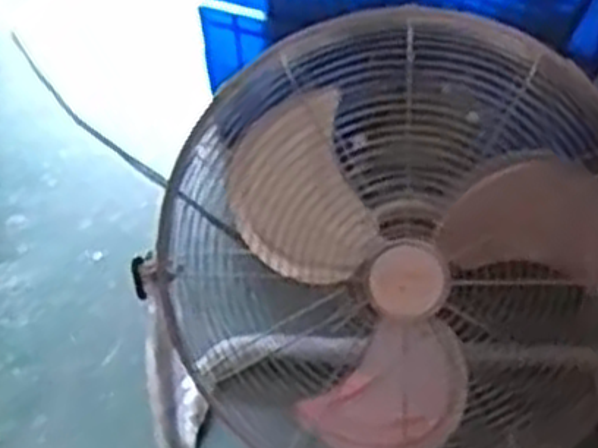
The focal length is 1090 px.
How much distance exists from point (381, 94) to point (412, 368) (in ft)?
0.867

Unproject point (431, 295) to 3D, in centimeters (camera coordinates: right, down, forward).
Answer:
(12.0, 6.4, 97.6)

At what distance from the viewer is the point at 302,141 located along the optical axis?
101.2 centimetres

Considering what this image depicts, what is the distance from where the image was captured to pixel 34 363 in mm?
1394

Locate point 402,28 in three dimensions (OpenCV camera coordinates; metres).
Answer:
(0.093, -0.176, 0.980)

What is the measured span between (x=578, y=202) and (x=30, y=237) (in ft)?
2.682

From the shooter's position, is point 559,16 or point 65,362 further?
point 65,362

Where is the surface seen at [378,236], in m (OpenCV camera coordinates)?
(0.074, 0.012, 1.004)

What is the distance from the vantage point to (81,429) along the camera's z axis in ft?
4.291

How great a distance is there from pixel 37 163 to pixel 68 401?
401mm

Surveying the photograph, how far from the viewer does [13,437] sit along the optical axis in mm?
1323

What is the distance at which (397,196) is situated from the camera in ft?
3.324

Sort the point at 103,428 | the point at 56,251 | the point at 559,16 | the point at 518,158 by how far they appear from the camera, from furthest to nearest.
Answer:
the point at 56,251, the point at 103,428, the point at 559,16, the point at 518,158

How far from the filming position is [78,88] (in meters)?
2.039

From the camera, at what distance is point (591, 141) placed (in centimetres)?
102.0

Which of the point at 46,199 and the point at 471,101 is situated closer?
the point at 471,101

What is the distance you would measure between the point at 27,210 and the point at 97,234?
119 millimetres

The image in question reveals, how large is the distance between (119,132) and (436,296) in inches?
49.62

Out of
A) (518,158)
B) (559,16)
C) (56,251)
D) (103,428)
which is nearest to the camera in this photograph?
(518,158)

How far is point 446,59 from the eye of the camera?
0.991 metres

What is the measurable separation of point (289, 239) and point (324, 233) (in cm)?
3.5

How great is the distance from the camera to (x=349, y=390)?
106.8cm

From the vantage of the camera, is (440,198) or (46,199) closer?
(440,198)
